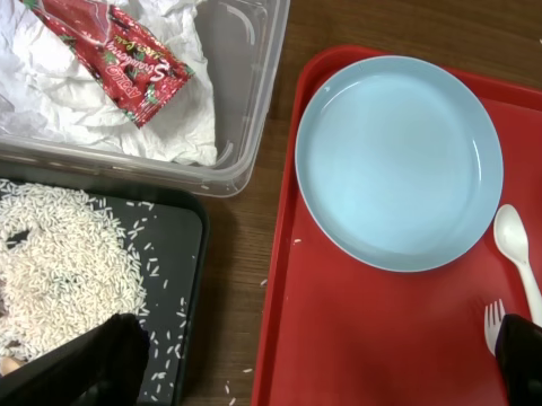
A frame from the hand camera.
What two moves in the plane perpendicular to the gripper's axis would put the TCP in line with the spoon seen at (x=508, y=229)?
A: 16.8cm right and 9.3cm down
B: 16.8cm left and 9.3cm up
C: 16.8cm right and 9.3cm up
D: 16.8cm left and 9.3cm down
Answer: A
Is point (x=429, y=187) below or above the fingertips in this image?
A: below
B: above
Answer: B
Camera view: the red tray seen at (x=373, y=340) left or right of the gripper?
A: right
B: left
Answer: A
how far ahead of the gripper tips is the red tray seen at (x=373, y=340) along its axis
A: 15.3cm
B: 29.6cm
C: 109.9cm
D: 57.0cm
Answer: A
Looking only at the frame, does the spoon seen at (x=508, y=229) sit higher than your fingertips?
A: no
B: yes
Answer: B
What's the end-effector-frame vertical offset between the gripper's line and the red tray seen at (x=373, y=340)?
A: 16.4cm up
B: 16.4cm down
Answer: B
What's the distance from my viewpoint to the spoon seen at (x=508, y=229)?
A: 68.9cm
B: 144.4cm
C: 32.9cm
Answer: C
